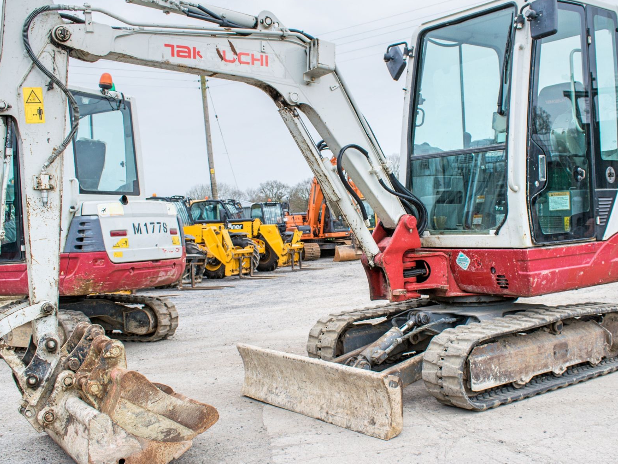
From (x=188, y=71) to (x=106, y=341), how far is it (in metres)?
1.91

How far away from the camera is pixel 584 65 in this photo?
5.09m

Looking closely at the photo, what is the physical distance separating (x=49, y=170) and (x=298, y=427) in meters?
2.27

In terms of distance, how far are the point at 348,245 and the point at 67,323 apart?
16.1m

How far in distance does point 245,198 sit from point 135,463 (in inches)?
2204

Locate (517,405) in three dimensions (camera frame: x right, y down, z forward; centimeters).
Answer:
(149, 124, 449)

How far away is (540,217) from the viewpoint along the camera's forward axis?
188 inches

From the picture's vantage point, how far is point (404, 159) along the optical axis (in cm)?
549

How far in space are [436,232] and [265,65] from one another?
6.35 feet

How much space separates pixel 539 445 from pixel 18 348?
536cm

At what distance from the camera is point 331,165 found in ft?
16.3

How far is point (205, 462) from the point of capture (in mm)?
3642

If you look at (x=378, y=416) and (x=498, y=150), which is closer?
(x=378, y=416)

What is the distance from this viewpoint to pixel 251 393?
483 centimetres

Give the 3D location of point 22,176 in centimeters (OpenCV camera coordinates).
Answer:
(-171, -33, 377)

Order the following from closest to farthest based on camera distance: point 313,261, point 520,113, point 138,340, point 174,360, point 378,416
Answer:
point 378,416
point 520,113
point 174,360
point 138,340
point 313,261

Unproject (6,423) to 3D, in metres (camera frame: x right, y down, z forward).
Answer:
(-2.16, 1.37, 4.53)

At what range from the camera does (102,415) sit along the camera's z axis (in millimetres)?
3383

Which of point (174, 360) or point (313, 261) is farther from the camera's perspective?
point (313, 261)

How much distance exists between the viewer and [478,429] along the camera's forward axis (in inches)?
159

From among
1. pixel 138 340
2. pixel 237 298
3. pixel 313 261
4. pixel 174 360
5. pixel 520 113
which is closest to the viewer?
pixel 520 113

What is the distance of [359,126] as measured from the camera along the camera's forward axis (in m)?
4.99

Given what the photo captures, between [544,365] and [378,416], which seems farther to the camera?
[544,365]
